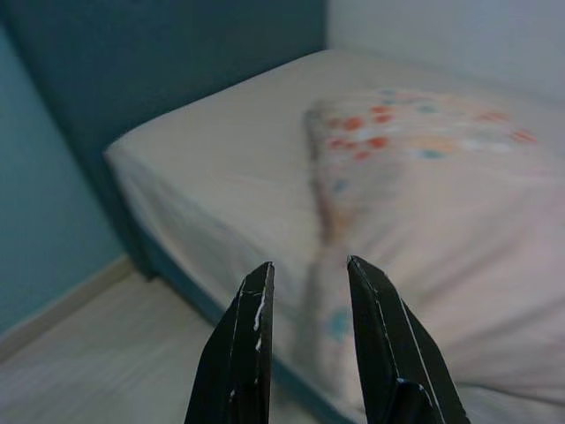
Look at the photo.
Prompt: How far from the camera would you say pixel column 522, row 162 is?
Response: Approx. 0.441 metres

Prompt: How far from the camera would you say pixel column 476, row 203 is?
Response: Approx. 0.366 metres

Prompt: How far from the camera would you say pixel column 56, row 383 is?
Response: Approx. 0.818 metres

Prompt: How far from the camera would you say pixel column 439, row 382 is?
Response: Approx. 0.069 metres

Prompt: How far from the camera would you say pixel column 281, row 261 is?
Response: Approx. 0.485 metres

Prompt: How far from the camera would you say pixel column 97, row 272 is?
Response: Approx. 0.934 metres

